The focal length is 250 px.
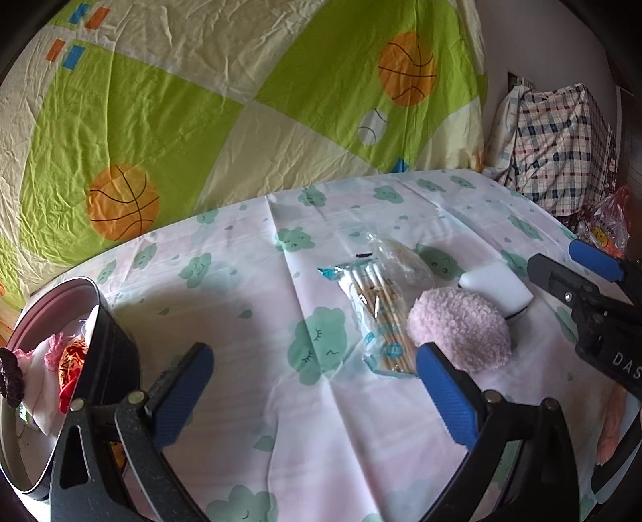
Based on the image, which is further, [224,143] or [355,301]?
[224,143]

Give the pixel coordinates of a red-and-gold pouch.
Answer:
(72,357)

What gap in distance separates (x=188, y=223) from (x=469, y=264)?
41.1 centimetres

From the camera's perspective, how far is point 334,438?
127mm

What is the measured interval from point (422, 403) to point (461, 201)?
331mm

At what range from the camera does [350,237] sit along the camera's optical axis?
0.28 m

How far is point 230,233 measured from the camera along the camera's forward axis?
327mm

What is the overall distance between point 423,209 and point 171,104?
1.300ft

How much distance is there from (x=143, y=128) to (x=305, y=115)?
0.26m

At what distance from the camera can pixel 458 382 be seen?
2.85 inches

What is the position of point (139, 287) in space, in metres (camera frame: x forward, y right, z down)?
(0.263, -0.229, 0.017)

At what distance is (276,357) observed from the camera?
0.18 meters

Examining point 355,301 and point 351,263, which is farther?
point 351,263

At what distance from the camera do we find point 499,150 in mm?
423

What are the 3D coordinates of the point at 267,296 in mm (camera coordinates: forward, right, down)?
(227, -44, 21)

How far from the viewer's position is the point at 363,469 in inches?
4.30

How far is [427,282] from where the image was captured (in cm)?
18.9

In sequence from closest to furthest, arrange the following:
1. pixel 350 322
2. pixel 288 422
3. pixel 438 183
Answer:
pixel 288 422 → pixel 350 322 → pixel 438 183
